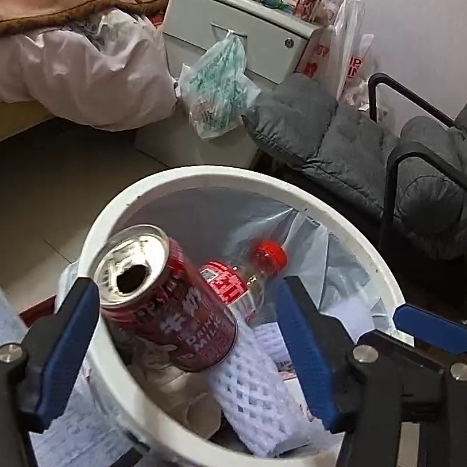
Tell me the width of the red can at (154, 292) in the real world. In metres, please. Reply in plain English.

Just about 0.044 meters.

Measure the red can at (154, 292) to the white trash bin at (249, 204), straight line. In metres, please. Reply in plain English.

0.176 meters or so.

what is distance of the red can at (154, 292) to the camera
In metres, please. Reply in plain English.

Close to 0.150 meters.

